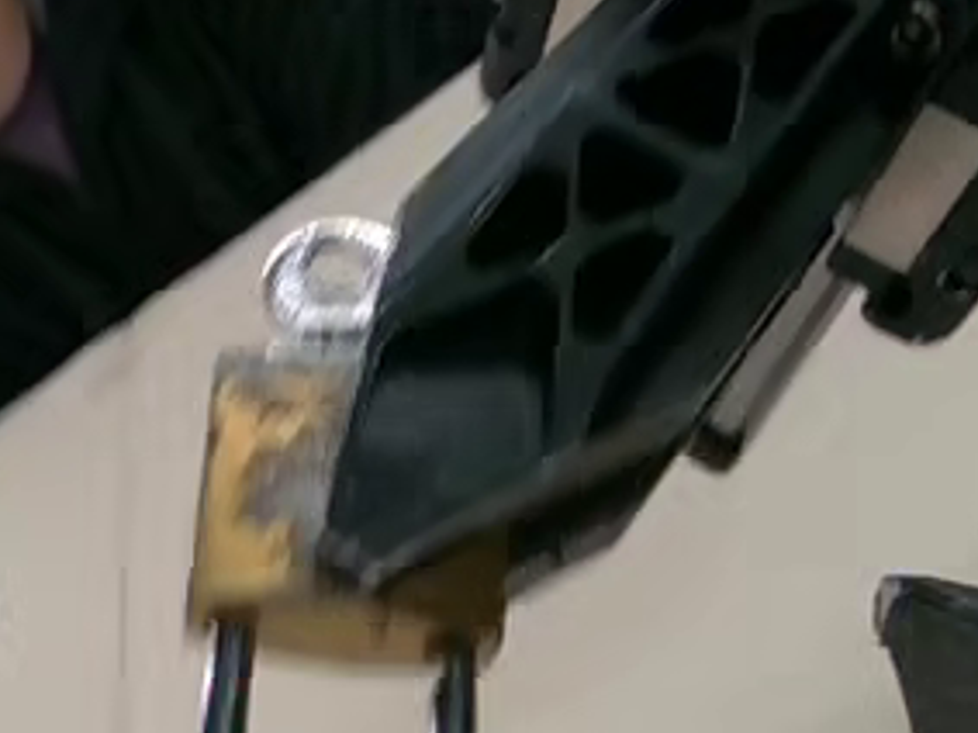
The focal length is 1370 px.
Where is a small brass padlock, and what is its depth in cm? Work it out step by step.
Location: (260, 589)
Edge pixels: (191, 584), (502, 584)
Size in pixels = 502 - 191 = 311 px
True size ≈ 2.2 cm
Depth = focal length × true size / size in pixels = 1370 × 2.2 / 311 = 9.7 cm
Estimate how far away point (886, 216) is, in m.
0.13
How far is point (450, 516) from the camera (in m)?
0.09
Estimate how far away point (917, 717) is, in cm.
9.8
